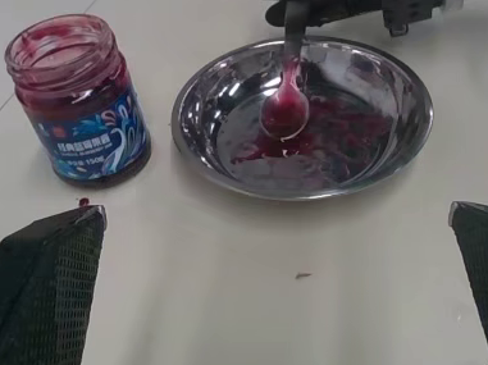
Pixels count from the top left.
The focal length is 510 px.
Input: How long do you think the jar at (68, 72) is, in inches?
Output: I'd guess 3.5 inches.
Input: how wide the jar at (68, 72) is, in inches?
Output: My estimate is 2.1 inches.
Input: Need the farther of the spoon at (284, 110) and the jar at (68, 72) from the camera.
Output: The more distant is the spoon.
